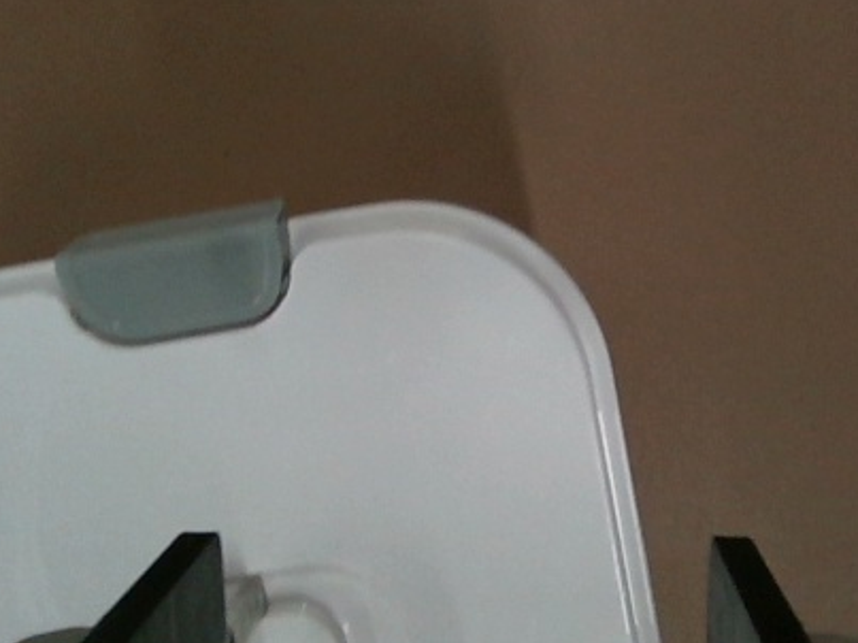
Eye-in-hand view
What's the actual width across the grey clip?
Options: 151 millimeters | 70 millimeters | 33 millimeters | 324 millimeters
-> 33 millimeters
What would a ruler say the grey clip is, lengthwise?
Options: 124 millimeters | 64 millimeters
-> 64 millimeters
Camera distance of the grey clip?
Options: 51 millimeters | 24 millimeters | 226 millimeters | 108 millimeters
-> 226 millimeters
